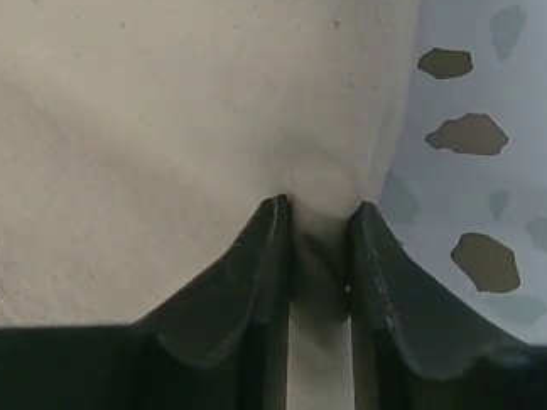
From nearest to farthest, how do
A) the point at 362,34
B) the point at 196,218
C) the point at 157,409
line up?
the point at 157,409
the point at 362,34
the point at 196,218

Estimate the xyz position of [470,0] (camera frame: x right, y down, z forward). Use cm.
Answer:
(4.9, -5.1, 15.7)

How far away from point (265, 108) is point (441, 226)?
0.200 feet

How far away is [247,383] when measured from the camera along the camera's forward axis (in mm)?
64

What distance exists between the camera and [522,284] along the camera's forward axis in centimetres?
18.4

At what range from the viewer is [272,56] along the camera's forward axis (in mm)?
160

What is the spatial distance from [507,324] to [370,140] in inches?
2.71

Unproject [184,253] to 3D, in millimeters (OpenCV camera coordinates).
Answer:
(-23, 13, 182)

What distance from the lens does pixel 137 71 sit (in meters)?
0.167

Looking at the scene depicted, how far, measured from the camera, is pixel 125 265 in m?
0.188

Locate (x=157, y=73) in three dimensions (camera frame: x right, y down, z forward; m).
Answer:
(-0.029, -0.033, 0.166)

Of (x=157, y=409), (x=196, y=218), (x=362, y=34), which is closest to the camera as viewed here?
(x=157, y=409)

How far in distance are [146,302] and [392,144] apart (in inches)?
3.20

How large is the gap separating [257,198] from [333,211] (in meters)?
0.027

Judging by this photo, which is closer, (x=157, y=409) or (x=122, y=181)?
(x=157, y=409)

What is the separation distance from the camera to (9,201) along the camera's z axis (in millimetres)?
187

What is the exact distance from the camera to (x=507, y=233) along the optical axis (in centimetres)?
17.9

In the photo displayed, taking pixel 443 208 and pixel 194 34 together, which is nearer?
pixel 194 34

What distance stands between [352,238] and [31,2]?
10.2 cm

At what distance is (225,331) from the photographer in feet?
0.261

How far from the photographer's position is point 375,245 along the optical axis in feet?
0.369

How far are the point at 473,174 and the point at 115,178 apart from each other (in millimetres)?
95
